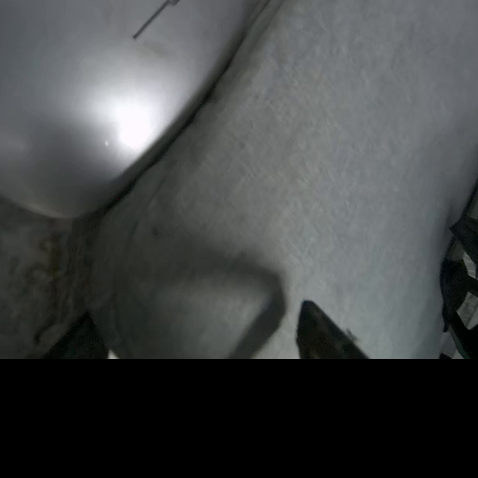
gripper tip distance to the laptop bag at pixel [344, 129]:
9 cm
